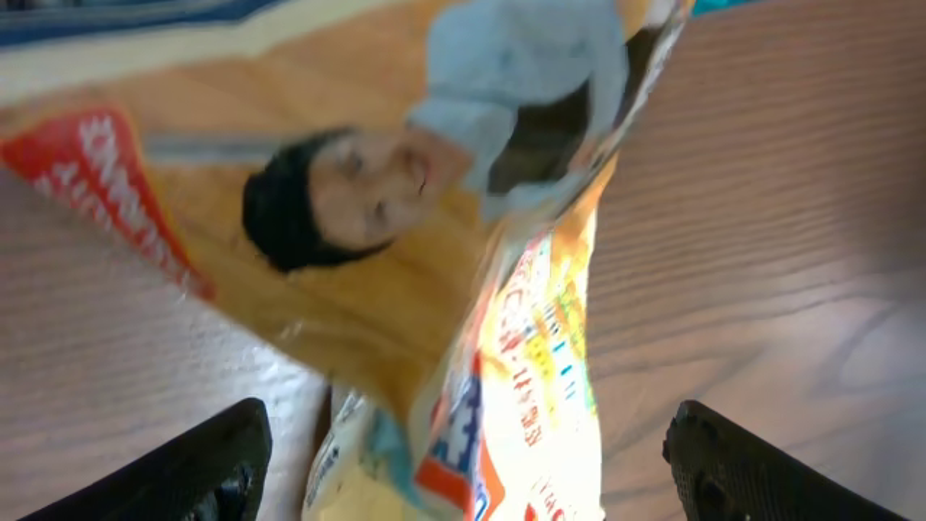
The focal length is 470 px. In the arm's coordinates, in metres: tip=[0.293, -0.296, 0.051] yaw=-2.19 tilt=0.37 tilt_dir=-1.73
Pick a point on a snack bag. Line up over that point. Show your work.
Snack bag: at (352, 183)
Where the gripper would land: (460, 424)
Error right in the picture ~ -0.021 m
Error up in the picture ~ 0.052 m
Picture right, in the arm's axes = (cos(yaw), sin(yaw)) = (cos(-2.19), sin(-2.19)) = (-0.580, -0.814)
Picture up, in the arm's axes = (-sin(yaw), cos(yaw)) = (0.814, -0.580)
Move = error right * picture right + error up * picture up = -0.021 * (-0.580, -0.814) + 0.052 * (0.814, -0.580) = (0.055, -0.013) m
Target = tip + move = (0.293, -0.296) + (0.055, -0.013) = (0.348, -0.309) m
Length of the move = sqrt(0.055**2 + (-0.013)**2) = 0.057 m
Lined up before the move (within 0.02 m)? 0.057 >= 0.02, so no
